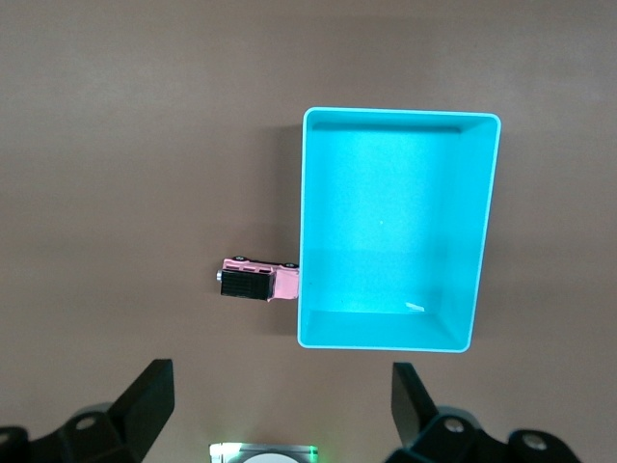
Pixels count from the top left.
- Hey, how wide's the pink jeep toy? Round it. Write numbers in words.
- two inches
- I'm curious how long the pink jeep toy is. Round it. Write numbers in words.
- five inches
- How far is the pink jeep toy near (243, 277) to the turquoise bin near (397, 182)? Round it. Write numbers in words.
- eleven inches
